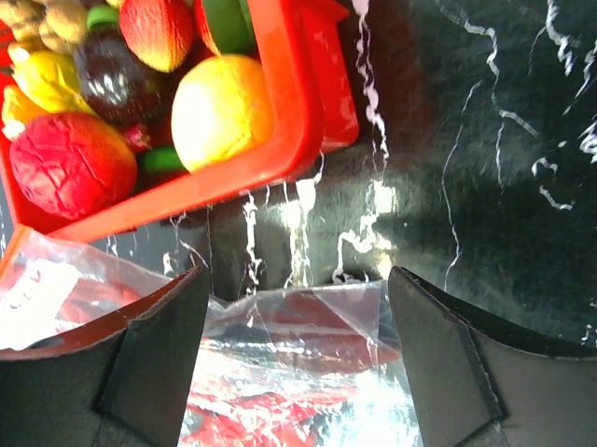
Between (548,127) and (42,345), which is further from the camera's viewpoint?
(548,127)

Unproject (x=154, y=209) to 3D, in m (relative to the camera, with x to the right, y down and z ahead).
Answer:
(-0.070, -0.009, 0.173)

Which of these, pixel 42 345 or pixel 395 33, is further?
pixel 395 33

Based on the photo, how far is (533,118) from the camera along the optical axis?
0.481 feet

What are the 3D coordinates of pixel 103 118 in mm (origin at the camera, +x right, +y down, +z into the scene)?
(-125, -68, 227)

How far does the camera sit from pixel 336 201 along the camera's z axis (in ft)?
0.67

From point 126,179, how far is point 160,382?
0.17m

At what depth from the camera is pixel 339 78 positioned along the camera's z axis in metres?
0.17

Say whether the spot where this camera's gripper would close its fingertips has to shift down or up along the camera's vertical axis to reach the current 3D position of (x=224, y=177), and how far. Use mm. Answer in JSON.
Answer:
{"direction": "up", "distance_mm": 39}

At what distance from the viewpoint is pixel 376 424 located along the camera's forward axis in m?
0.21

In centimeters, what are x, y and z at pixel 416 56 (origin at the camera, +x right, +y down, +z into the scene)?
(5.3, -8.0, 16.9)

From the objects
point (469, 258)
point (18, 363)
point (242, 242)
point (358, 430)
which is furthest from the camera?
point (242, 242)

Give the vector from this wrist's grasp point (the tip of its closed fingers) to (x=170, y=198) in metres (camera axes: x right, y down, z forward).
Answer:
(-0.058, -0.032, 0.016)

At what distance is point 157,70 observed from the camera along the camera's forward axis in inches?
8.20

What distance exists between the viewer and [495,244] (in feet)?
0.53

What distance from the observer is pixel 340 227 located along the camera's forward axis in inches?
8.14

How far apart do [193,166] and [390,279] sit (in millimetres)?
109

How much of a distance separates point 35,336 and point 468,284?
22.9cm

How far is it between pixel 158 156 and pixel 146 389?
0.19m

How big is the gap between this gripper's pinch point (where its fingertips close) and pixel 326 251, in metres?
0.07

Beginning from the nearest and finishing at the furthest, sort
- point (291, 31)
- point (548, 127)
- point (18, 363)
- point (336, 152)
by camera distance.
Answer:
point (18, 363), point (291, 31), point (548, 127), point (336, 152)

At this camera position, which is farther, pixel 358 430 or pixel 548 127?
pixel 358 430

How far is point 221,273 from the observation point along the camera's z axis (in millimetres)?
271

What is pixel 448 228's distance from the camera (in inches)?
6.79

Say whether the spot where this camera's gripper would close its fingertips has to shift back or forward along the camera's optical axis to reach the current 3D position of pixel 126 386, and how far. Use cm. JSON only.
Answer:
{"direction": "back", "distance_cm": 6.9}

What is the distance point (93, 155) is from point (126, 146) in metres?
0.02

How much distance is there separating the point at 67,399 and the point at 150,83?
195mm
